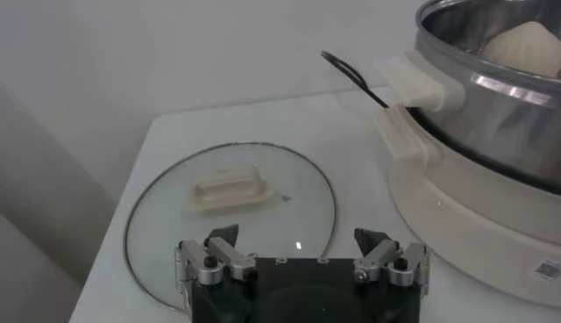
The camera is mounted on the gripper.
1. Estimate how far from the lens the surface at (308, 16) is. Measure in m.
0.515 metres
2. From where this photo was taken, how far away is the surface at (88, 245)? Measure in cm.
79.5 centimetres
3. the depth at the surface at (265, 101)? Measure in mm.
612 millimetres
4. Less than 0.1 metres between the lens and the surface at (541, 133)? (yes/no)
no
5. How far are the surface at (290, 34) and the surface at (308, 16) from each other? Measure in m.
0.045 metres
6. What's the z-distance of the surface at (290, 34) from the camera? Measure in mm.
532 millimetres
